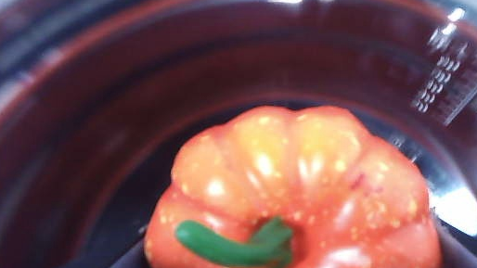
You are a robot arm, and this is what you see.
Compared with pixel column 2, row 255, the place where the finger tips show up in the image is higher.
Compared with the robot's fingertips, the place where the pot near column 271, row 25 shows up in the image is higher.
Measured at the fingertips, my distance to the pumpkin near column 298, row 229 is 3.1cm.
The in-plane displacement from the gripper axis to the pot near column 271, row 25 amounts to 1.0cm to the left and 5.6cm up.
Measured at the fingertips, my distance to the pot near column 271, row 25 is 8.2cm.
